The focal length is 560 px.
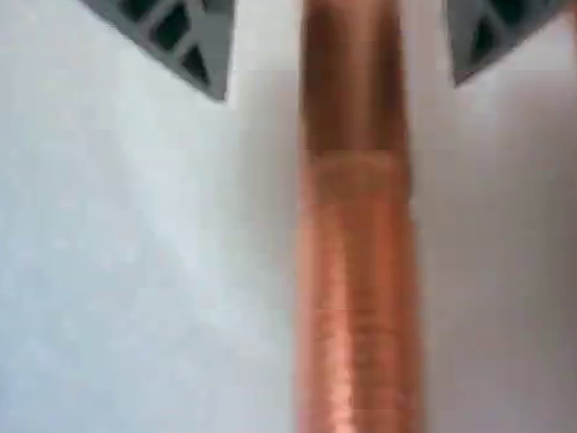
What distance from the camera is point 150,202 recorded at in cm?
14.8

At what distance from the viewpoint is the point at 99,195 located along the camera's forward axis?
146 millimetres

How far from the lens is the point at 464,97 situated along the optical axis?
0.128 meters

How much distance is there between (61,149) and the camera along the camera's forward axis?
138 millimetres

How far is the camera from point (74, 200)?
0.147 m

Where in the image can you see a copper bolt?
(353, 238)

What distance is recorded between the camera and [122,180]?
0.143 metres

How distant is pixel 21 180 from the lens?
143 millimetres

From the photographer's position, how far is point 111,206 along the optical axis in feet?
0.487
